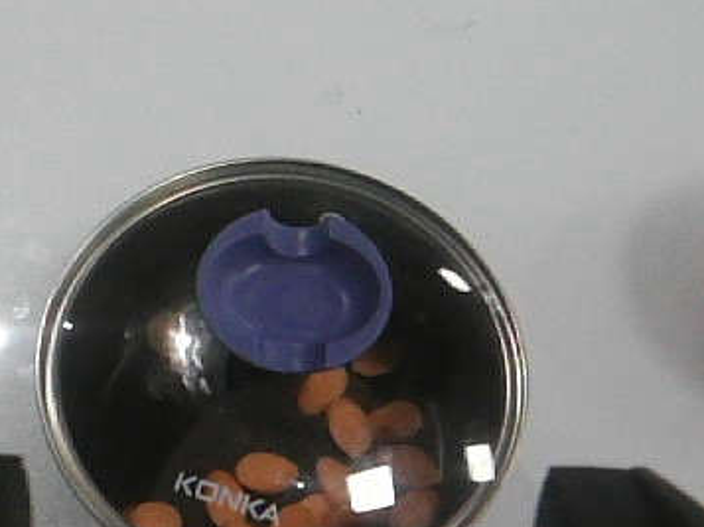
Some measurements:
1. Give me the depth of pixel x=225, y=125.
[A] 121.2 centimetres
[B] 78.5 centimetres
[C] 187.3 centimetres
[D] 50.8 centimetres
[D] 50.8 centimetres
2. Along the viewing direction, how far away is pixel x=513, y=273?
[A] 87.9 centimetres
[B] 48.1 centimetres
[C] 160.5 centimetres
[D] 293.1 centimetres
[B] 48.1 centimetres
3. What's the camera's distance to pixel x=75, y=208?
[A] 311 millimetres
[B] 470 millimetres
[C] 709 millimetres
[B] 470 millimetres
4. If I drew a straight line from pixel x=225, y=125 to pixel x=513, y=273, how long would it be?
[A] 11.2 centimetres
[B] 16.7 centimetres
[B] 16.7 centimetres
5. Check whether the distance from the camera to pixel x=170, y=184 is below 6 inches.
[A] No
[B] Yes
[A] No
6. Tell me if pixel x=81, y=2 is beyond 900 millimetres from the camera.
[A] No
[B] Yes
[A] No
